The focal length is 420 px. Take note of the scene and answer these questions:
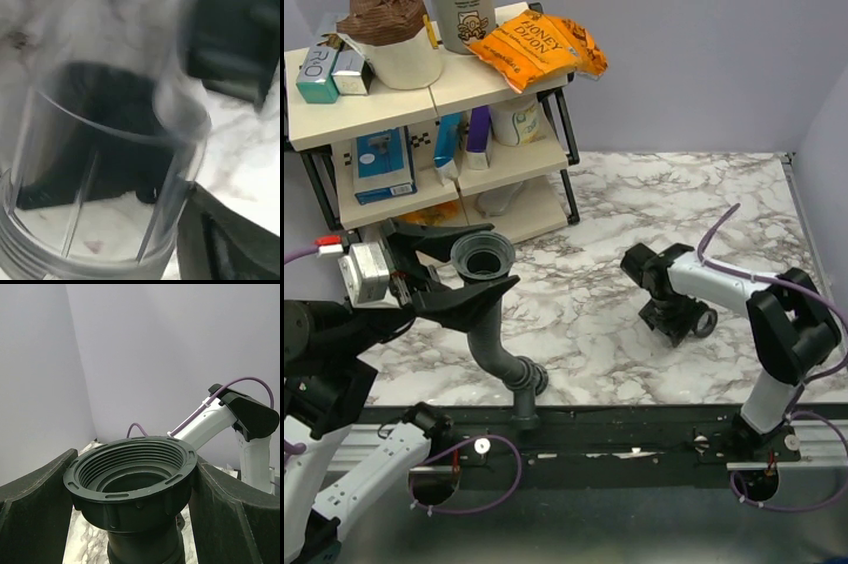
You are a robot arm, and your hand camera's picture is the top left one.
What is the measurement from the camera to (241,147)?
0.565 ft

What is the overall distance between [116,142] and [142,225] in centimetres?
2.7

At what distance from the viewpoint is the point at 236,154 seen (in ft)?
0.570

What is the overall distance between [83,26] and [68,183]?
0.157 ft

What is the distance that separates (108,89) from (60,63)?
0.020 meters

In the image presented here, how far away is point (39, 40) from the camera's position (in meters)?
0.128

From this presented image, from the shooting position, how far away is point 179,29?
0.430 feet

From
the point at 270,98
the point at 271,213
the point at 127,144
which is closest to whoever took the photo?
the point at 127,144

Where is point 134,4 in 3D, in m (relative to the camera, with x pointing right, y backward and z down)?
(-0.002, -0.127, -0.041)

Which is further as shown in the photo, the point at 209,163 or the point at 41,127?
the point at 209,163

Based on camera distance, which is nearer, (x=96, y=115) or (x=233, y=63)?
(x=96, y=115)

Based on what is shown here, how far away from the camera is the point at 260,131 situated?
17.0cm

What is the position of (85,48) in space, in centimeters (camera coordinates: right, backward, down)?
(-1.7, -12.8, -2.8)

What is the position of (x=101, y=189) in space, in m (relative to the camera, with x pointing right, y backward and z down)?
(-0.011, -0.116, 0.013)

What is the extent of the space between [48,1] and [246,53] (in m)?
0.063

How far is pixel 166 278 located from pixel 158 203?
99 millimetres

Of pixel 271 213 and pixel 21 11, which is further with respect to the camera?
pixel 271 213

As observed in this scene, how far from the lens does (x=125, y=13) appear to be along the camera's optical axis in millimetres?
127

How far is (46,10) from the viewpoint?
0.404 ft

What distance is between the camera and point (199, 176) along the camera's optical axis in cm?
17.5

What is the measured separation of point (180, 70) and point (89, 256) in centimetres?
6.5

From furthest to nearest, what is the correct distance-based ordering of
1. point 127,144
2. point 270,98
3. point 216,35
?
point 270,98 > point 216,35 > point 127,144

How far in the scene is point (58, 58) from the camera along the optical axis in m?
0.130
